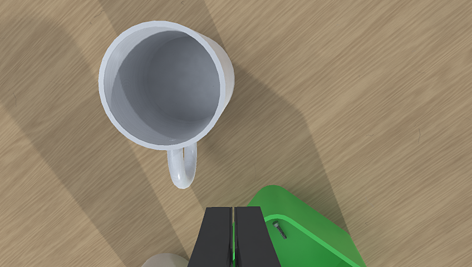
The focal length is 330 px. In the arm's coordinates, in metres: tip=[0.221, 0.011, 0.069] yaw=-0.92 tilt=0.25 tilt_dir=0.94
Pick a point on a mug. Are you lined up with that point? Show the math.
Mug: at (166, 90)
Spot straight below the gripper: (244, 137)
Offset right in the image ≈ -0.064 m
Offset up in the image ≈ 0.038 m
Image right, in the arm's axes = (cos(yaw), sin(yaw)) = (cos(-0.92), sin(-0.92)) = (0.606, -0.796)
Image up, in the arm's axes = (-sin(yaw), cos(yaw)) = (0.796, 0.606)
Move = offset right × image right + offset up × image up = -0.064 × (0.606, -0.796) + 0.038 × (0.796, 0.606) = (-0.009, 0.074) m
Goal = tip + move = (0.221, 0.011) + (-0.009, 0.074) = (0.212, 0.085) m
Distance to move = √((-0.009)² + 0.074²) = 0.075 m
Lined up (within 0.02 m)? 0.075 ≥ 0.02, so no
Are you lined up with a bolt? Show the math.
Bolt: at (276, 225)
Spot straight below the gripper: (244, 137)
Offset right in the image ≈ 0.027 m
Offset up in the image ≈ -0.075 m
Image right, in the arm's axes = (cos(yaw), sin(yaw)) = (cos(-0.92), sin(-0.92)) = (0.606, -0.796)
Image up, in the arm's axes = (-sin(yaw), cos(yaw)) = (0.796, 0.606)
Move = offset right × image right + offset up × image up = 0.027 × (0.606, -0.796) + (-0.075) × (0.796, 0.606) = (-0.043, -0.067) m
Goal = tip + move = (0.221, 0.011) + (-0.043, -0.067) = (0.178, -0.056) m
Distance to move = √((-0.043)² + (-0.067)²) = 0.080 m
Lined up (within 0.02 m)? 0.080 ≥ 0.02, so no
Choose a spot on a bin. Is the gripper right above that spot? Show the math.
Bin: at (297, 241)
Spot straight below the gripper: (244, 137)
Offset right in the image ≈ 0.046 m
Offset up in the image ≈ -0.093 m
Image right, in the arm's axes = (cos(yaw), sin(yaw)) = (cos(-0.92), sin(-0.92)) = (0.606, -0.796)
Image up, in the arm's axes = (-sin(yaw), cos(yaw)) = (0.796, 0.606)
Move = offset right × image right + offset up × image up = 0.046 × (0.606, -0.796) + (-0.093) × (0.796, 0.606) = (-0.046, -0.093) m
Goal = tip + move = (0.221, 0.011) + (-0.046, -0.093) = (0.175, -0.082) m
Distance to move = √((-0.046)² + (-0.093)²) = 0.104 m
Lined up (within 0.02 m)? 0.104 ≥ 0.02, so no
